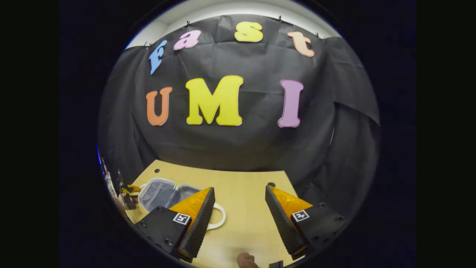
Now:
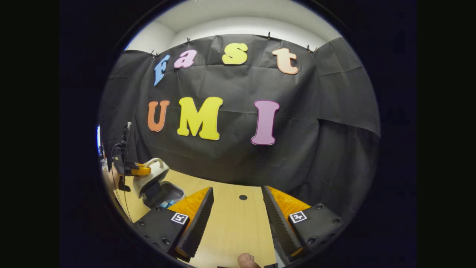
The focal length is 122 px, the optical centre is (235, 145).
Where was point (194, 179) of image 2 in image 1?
[211, 172]
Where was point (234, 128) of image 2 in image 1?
[259, 110]
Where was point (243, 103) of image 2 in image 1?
[267, 82]
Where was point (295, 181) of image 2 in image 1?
[317, 162]
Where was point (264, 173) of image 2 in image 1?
[288, 156]
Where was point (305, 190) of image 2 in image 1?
[324, 171]
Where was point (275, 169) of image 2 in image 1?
[299, 152]
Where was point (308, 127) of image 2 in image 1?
[327, 109]
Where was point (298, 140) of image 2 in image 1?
[319, 121]
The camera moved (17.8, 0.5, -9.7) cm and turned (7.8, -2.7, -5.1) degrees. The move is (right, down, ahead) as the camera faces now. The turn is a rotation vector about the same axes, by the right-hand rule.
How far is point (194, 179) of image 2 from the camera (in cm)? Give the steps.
Same point in image 1: (211, 172)
Lens distortion: too large to triangulate
Depth ≈ 86.7 cm
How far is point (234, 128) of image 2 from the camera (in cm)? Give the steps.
Same point in image 1: (259, 110)
Lens distortion: too large to triangulate
Depth ≈ 76.3 cm
